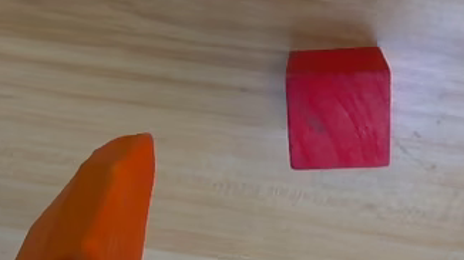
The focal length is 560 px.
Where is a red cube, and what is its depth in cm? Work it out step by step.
Location: (338, 87)
Opposite edges: (288, 110), (389, 106)
Size in pixels = √((389 - 288)² + (110 - 106)²) = 101 px
Actual size ≈ 3.8 cm
Depth = focal length × actual size / size in pixels = 560 × 3.8 / 101 = 21.1 cm
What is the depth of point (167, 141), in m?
0.27
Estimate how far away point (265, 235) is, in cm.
28.5
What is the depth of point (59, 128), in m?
0.27
